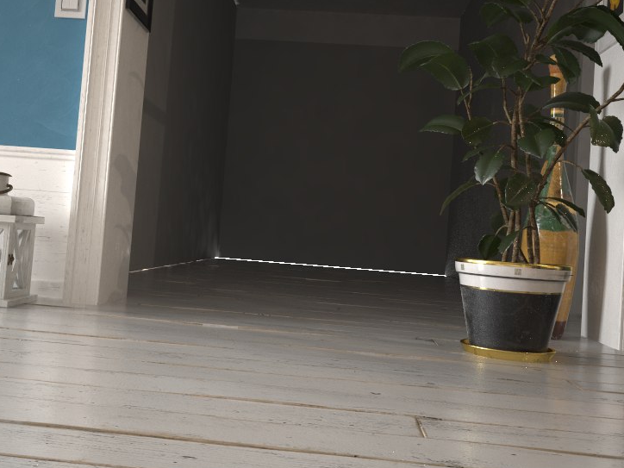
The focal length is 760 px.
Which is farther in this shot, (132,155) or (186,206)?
(186,206)

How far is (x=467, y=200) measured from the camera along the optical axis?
7664 millimetres

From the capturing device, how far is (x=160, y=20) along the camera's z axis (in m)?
5.31

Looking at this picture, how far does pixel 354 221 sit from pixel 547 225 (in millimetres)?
5948

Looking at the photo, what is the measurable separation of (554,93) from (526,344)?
118 cm

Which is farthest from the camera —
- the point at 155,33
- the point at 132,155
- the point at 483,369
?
the point at 155,33

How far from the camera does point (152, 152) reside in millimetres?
5400

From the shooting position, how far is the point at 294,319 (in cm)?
300

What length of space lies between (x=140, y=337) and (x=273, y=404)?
822 millimetres

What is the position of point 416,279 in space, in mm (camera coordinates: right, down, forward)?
(973, 422, 7228)

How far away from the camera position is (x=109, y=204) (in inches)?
117

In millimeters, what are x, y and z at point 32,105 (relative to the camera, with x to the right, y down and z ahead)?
(-1116, -512, 2963)

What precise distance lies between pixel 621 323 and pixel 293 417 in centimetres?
188

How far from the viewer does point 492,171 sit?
2361 millimetres

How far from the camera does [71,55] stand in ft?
9.71

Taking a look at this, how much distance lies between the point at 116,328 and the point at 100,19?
4.27ft

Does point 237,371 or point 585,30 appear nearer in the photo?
point 237,371

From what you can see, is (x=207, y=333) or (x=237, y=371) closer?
(x=237, y=371)

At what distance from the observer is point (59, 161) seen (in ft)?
9.70

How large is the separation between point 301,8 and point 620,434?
7.99m

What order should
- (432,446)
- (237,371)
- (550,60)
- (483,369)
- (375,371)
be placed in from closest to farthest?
1. (432,446)
2. (237,371)
3. (375,371)
4. (483,369)
5. (550,60)

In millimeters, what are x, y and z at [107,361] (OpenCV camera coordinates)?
(-479, 298, 1777)

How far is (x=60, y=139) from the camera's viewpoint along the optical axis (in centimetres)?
296
